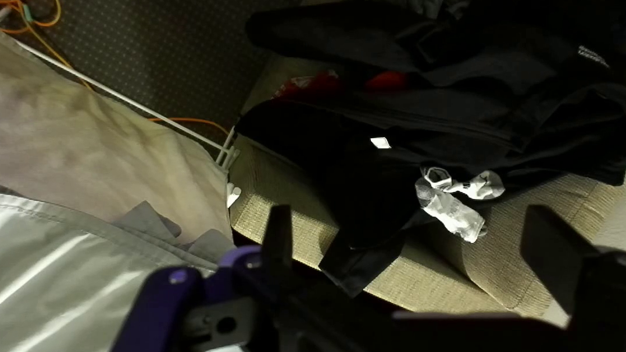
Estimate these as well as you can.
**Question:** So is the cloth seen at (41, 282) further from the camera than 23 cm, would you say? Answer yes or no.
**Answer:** Yes

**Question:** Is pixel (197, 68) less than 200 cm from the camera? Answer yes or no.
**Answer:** Yes

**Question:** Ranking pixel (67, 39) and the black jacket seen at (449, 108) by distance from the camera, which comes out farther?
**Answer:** pixel (67, 39)

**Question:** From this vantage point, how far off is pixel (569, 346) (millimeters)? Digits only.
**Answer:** 74

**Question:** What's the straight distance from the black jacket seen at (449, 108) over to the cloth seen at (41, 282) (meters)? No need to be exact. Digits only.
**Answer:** 0.72

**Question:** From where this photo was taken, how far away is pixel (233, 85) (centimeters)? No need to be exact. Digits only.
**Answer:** 144

